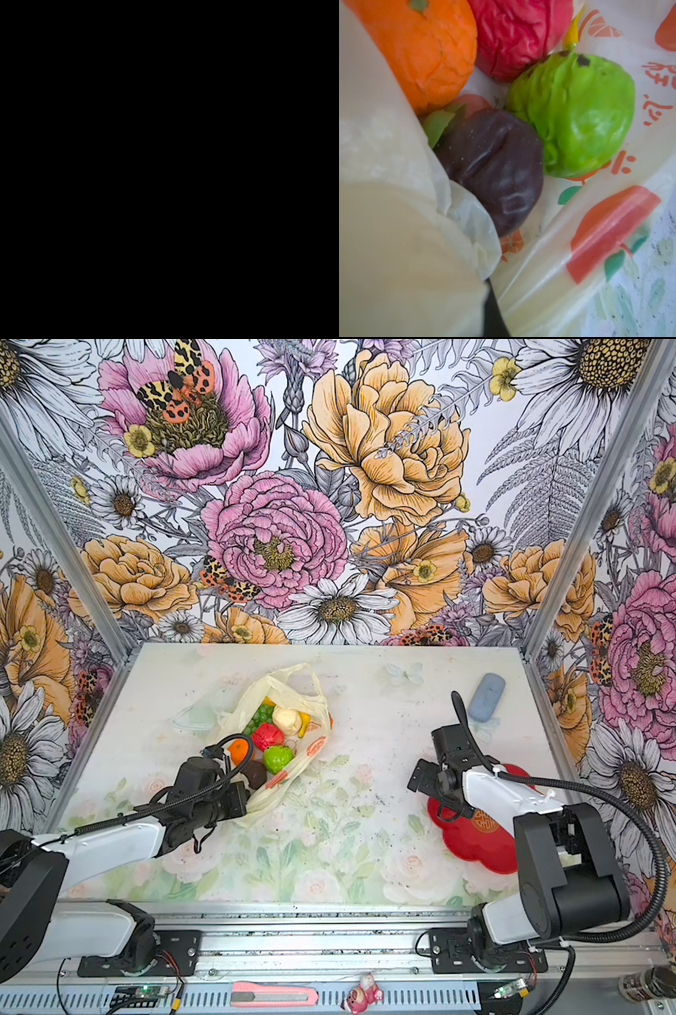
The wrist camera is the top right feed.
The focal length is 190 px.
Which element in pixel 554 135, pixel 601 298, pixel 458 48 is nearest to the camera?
pixel 458 48

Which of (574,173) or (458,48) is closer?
(458,48)

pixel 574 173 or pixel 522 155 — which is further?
pixel 574 173

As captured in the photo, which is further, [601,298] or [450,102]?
[601,298]

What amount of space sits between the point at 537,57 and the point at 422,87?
0.075m

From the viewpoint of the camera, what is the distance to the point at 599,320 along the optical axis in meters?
0.179

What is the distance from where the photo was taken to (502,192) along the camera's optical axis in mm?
83

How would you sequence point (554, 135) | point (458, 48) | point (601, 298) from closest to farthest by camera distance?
1. point (458, 48)
2. point (554, 135)
3. point (601, 298)

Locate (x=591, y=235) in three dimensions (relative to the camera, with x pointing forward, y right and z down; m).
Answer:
(0.101, 0.039, 0.030)

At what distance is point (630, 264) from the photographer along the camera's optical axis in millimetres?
215

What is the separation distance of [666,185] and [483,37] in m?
0.123

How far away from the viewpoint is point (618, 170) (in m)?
0.114

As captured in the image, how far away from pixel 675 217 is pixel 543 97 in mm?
277

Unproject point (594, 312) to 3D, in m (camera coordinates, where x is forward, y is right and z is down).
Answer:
(0.177, 0.070, 0.112)

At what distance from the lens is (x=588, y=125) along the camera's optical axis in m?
0.100

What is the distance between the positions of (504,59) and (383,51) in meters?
0.071

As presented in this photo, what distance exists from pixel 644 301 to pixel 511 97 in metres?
0.233

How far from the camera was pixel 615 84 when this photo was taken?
0.107 meters

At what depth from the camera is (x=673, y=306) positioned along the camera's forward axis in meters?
0.248

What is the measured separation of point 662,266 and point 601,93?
235 millimetres

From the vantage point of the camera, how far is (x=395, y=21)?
0.066 m

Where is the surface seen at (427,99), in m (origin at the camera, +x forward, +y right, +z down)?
(0.084, -0.038, -0.031)

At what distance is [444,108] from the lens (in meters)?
0.097
